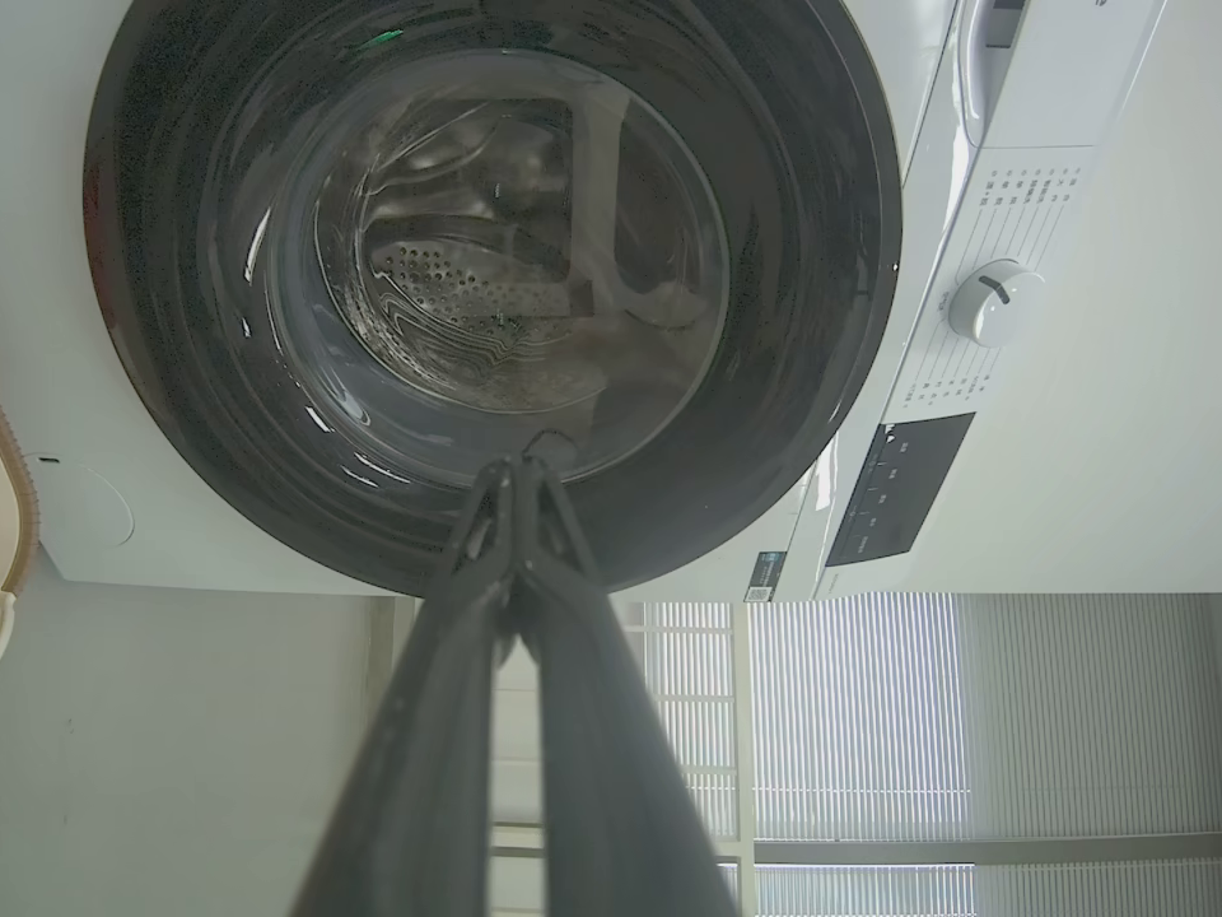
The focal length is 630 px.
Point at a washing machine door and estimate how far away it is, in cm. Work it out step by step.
Pixel: (164, 317)
Edges: (99, 298), (890, 298)
Apparent size = 890 − 99 = 791 px
Actual size ≈ 49.3 cm
Distance = focal length × actual size / apparent size = 630 × 49.3 / 791 = 39.3 cm
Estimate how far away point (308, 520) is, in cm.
49.2
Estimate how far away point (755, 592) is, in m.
0.583
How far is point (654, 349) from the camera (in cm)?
45.8
